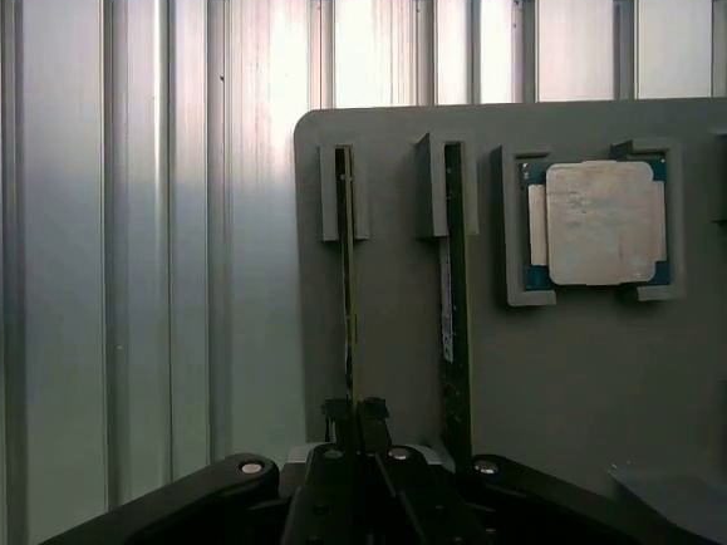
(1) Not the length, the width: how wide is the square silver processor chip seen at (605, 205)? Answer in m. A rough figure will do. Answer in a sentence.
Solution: The real width of the square silver processor chip seen at (605, 205) is roughly 0.04 m.
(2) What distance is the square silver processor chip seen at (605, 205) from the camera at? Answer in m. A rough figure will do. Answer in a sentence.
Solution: The camera sees the square silver processor chip seen at (605, 205) at a depth of 0.17 m.
